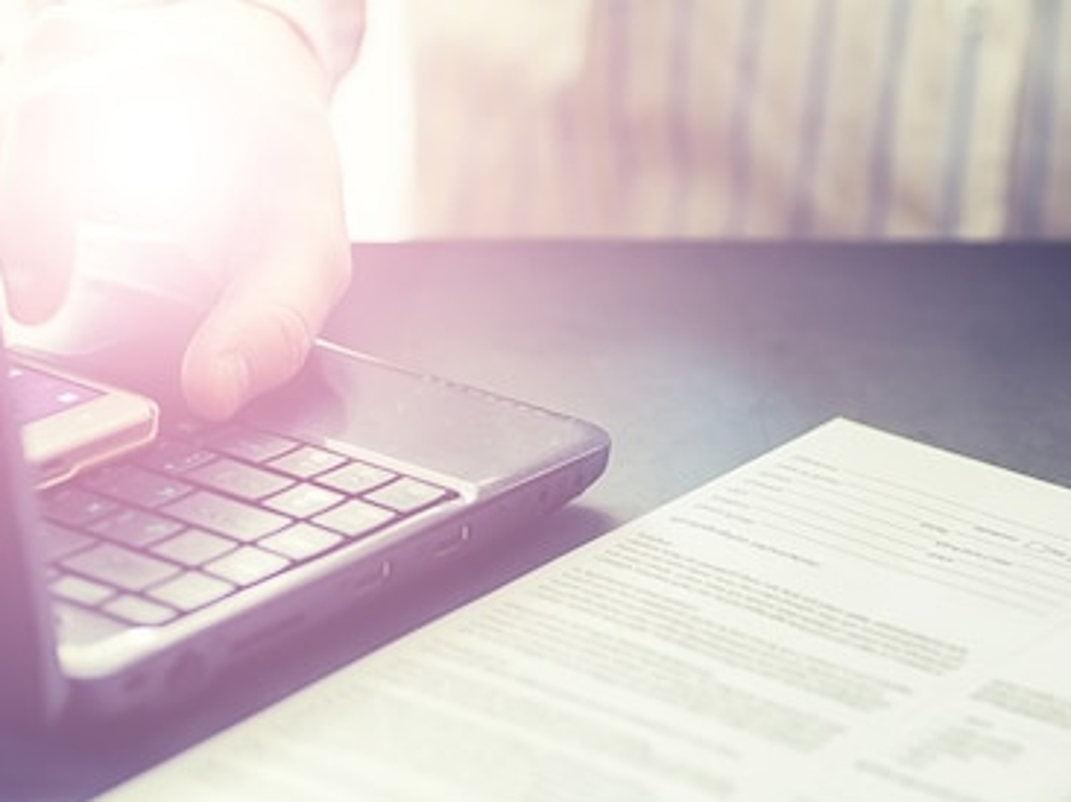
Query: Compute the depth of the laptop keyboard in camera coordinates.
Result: About 28.8 inches.
